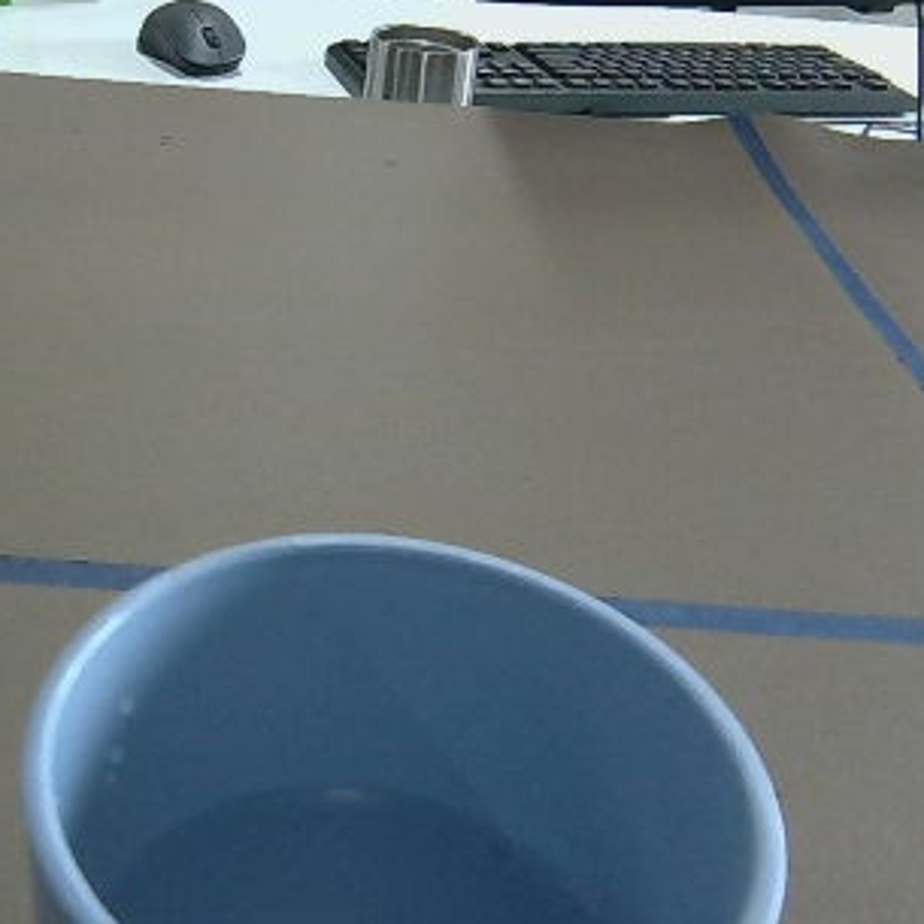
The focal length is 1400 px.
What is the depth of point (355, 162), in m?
0.619
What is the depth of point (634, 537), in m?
0.377
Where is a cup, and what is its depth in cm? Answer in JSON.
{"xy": [407, 840], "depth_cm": 20.0}
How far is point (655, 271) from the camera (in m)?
0.535
